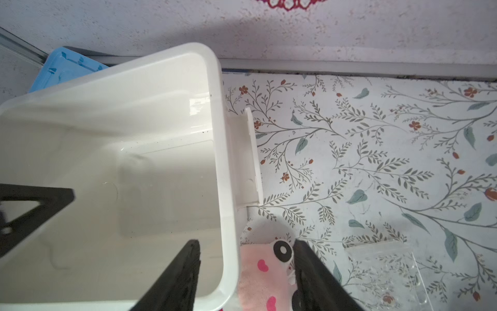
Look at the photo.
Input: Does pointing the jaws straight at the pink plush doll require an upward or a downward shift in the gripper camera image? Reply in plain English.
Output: As shown by the wrist cam, the gripper reaches the pink plush doll in aim by moving down.
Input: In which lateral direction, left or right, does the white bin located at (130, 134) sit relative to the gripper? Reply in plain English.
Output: Relative to my fingers, the white bin is on my left.
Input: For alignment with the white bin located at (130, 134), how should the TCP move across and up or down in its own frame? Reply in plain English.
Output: In the end effector's frame, pointing the fingers straight at the white bin located at (130, 134) calls for a shift of 230 mm left and 41 mm down.
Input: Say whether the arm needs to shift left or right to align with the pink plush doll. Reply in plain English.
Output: To reach the pink plush doll, the hand has to go right.
